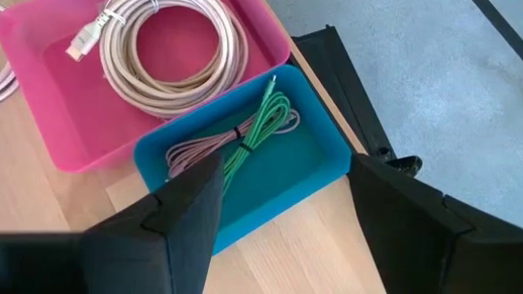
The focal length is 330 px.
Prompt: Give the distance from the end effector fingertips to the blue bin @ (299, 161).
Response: around 0.276 metres

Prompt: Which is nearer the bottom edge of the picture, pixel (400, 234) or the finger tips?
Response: pixel (400, 234)

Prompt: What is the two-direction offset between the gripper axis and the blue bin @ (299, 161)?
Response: 0.035 metres right, then 0.132 metres down

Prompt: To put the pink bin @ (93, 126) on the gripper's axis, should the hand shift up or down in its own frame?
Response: down

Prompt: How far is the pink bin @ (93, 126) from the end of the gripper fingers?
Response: around 0.331 metres

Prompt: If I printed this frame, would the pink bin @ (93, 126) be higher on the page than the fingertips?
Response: yes

